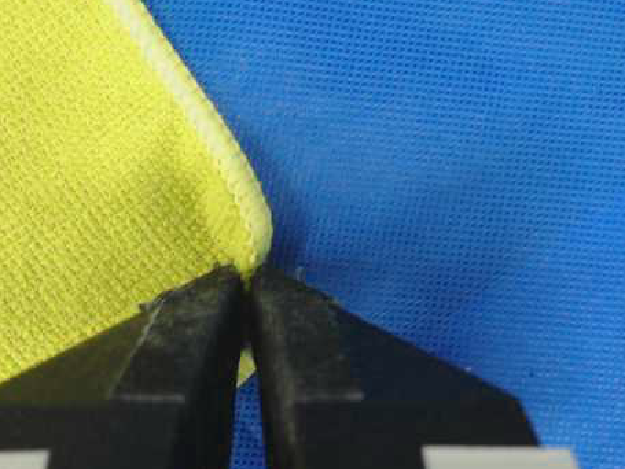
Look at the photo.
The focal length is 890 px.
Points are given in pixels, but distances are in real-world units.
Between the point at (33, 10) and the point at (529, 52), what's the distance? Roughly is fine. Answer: 9 cm
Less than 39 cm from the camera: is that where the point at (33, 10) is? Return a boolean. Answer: true
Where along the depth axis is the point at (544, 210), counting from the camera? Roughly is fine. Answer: 16 cm
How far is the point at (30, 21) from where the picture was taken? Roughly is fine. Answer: 17 cm
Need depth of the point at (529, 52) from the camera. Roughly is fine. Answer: 16 cm
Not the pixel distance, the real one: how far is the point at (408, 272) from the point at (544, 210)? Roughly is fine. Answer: 3 cm
